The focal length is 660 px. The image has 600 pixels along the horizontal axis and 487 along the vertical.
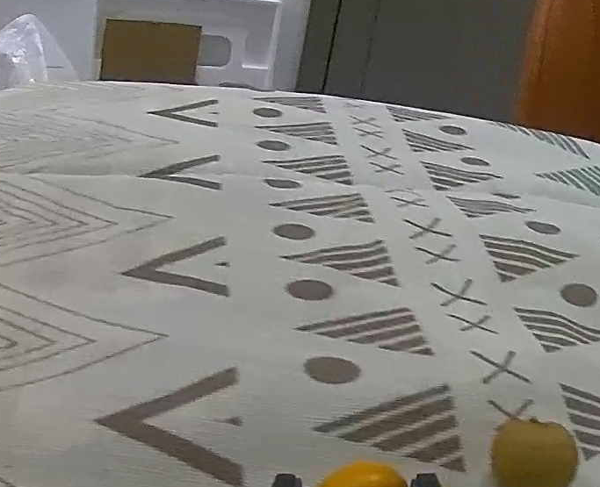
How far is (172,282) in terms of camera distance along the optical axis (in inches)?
9.81

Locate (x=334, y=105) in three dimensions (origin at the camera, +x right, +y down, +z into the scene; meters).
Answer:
(0.022, -0.095, 0.440)

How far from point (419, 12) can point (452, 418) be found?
60.26 inches

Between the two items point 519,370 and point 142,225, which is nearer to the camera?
point 519,370

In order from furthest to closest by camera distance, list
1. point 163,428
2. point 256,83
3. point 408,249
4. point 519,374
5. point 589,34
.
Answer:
1. point 256,83
2. point 589,34
3. point 408,249
4. point 519,374
5. point 163,428

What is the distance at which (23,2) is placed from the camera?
149.5 cm

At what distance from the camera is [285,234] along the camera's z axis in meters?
0.289

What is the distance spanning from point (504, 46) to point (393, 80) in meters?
0.309

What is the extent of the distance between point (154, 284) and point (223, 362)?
0.172 ft

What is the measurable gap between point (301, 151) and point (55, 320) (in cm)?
18.7

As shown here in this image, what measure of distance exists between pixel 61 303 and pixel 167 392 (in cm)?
6.4

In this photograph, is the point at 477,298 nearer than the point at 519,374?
No

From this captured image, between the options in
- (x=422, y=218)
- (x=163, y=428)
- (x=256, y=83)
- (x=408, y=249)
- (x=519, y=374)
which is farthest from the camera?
(x=256, y=83)

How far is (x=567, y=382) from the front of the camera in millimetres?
227

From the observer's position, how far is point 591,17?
2.112 ft

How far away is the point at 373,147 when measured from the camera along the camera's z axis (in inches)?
15.30

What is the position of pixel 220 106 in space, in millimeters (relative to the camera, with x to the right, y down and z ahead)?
(-51, -89, 413)

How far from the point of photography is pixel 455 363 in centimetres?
22.4

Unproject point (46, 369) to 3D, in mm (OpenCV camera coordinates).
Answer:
(-84, 39, 201)

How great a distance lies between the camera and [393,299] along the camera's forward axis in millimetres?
257

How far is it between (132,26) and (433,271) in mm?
1431

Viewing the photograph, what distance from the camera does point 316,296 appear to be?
0.822 ft

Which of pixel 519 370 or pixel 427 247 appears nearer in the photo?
pixel 519 370
